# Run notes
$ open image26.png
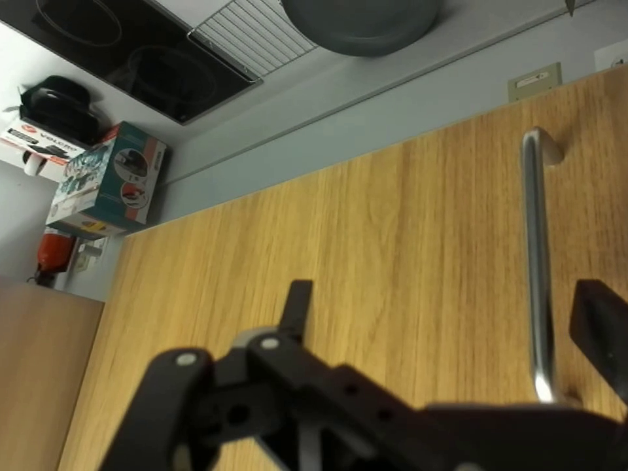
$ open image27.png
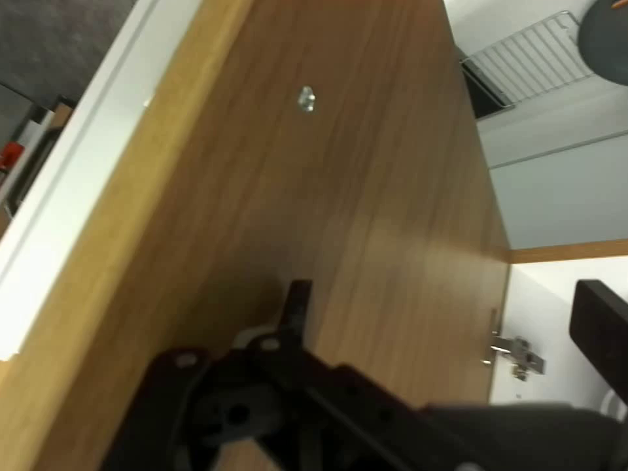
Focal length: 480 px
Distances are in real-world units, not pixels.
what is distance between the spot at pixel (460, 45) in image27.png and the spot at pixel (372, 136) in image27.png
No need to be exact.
The vector from the spot at pixel (460, 45) in image27.png to the spot at pixel (372, 136) in image27.png has a length of 33 in.
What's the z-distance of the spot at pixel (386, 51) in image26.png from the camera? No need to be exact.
The distance from the camera to the spot at pixel (386, 51) in image26.png is 33 in.
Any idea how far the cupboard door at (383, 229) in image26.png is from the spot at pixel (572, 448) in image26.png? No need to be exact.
In the real scene, the cupboard door at (383, 229) in image26.png and the spot at pixel (572, 448) in image26.png are separated by 7 in, point to point.
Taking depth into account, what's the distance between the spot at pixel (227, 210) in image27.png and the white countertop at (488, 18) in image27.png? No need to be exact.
Measured point to point, the spot at pixel (227, 210) in image27.png and the white countertop at (488, 18) in image27.png are 35 in apart.
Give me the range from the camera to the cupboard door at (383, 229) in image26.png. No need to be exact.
Seen from the camera, the cupboard door at (383, 229) in image26.png lies at a depth of 10 in.
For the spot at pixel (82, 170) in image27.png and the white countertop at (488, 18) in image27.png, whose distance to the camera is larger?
Measured from the camera, the farther of the spot at pixel (82, 170) in image27.png and the white countertop at (488, 18) in image27.png is the spot at pixel (82, 170) in image27.png.
